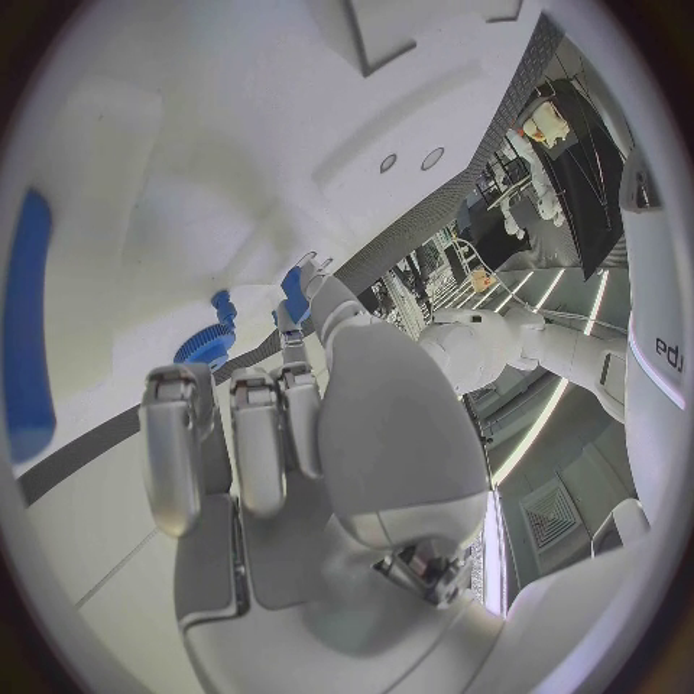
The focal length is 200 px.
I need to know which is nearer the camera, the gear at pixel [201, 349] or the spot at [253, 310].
The gear at pixel [201, 349] is nearer.
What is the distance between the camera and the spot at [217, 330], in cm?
The camera is 15.0 cm from the spot at [217, 330].
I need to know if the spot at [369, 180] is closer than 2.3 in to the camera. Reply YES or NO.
NO
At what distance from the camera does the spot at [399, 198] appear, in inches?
Roughly 6.2 in.
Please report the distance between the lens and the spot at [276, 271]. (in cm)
It's about 14.6 cm away.
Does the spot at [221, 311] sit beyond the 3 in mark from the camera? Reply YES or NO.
YES
